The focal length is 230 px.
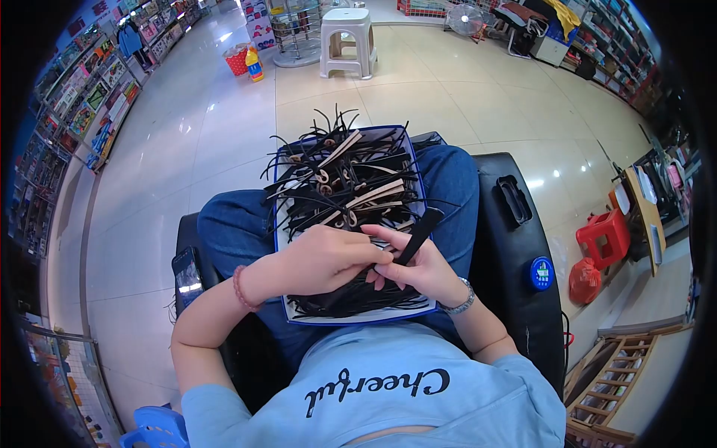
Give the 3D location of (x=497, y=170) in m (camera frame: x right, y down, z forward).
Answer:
(0.325, -0.130, 0.456)

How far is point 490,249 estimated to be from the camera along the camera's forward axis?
0.422m

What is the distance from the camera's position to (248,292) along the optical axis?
0.746 feet

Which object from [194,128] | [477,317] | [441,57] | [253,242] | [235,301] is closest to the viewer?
[235,301]

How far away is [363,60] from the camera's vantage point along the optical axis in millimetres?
1209

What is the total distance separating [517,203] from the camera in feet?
1.349

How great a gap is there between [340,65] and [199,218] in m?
1.397

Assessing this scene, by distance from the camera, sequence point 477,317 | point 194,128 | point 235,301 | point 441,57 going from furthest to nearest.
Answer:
point 441,57
point 194,128
point 477,317
point 235,301

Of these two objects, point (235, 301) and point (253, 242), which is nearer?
point (235, 301)

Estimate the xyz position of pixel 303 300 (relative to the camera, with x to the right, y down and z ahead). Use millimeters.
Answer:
(-100, 135, 394)

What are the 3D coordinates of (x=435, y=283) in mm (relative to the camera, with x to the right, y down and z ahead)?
(91, 68, 254)

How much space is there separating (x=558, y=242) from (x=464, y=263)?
894mm

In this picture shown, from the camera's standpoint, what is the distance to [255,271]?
236 mm

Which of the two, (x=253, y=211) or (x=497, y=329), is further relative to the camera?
(x=253, y=211)

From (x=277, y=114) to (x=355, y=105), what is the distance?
49.2cm

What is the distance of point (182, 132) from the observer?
1.260 m

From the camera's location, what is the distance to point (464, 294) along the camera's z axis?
0.885 feet

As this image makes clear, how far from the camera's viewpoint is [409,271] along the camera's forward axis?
10.23 inches

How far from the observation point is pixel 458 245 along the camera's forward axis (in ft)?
1.362

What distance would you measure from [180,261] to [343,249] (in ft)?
1.385

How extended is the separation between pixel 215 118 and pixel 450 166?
1.638m

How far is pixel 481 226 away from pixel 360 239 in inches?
12.73

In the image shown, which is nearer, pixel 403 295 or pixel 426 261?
pixel 426 261
